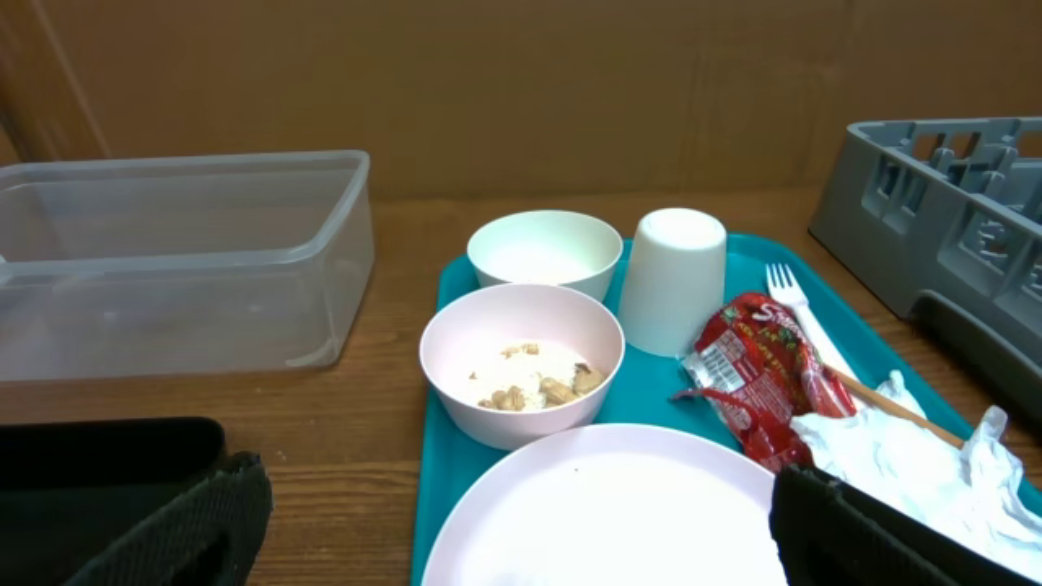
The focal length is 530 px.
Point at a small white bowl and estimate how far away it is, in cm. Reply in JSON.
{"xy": [551, 246], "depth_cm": 45.2}
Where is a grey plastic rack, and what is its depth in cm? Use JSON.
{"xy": [928, 217], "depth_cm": 37.6}
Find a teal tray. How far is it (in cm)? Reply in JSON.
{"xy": [648, 380], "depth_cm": 34.5}
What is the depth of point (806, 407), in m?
0.283
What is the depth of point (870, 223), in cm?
43.6
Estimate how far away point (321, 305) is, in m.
0.337
